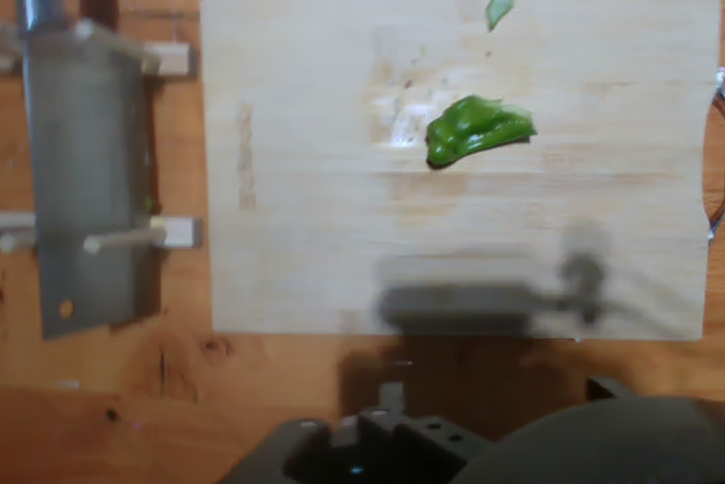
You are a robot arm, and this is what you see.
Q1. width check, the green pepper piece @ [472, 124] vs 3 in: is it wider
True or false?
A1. false

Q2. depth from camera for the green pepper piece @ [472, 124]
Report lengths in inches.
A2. around 15.0 in

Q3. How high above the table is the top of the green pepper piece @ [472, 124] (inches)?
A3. around 1.7 in

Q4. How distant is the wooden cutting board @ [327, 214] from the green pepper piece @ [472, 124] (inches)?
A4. around 4.4 in

